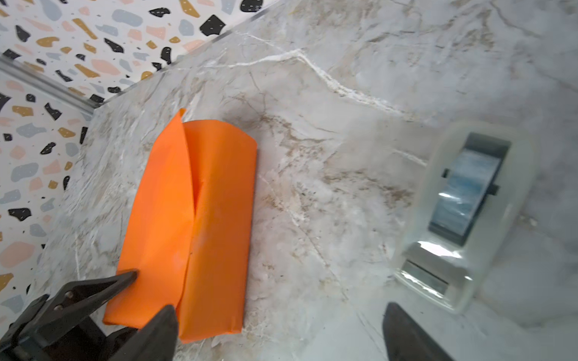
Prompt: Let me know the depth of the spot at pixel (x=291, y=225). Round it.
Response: 11 in

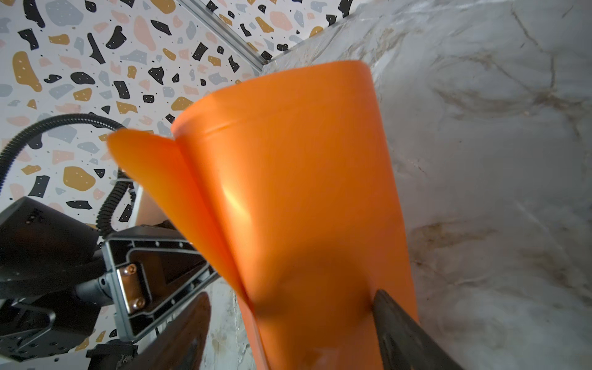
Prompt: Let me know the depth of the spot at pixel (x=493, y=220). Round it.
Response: 6 in

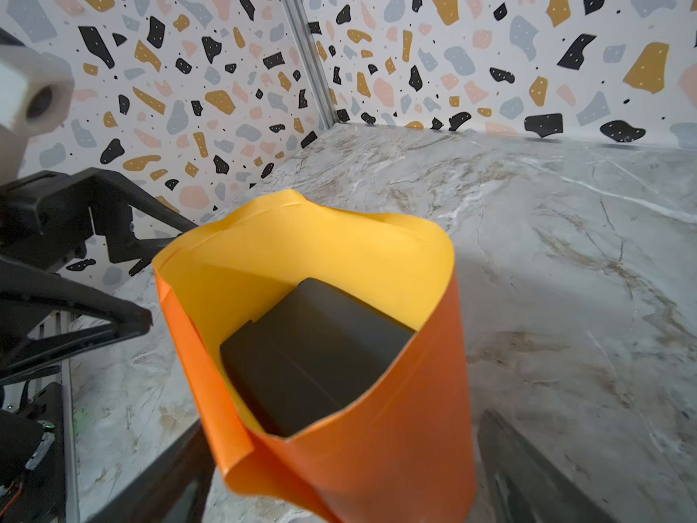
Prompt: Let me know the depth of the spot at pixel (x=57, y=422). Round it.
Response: 14 in

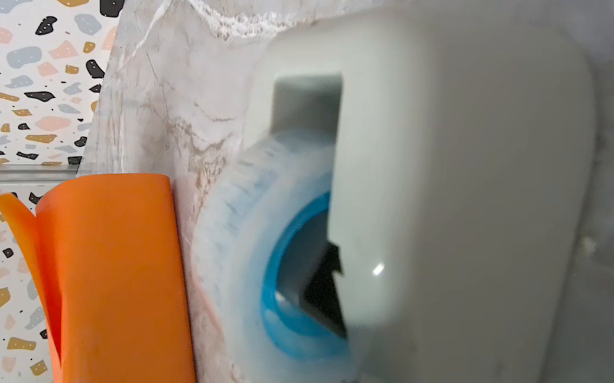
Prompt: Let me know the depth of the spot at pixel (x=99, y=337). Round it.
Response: 9 in

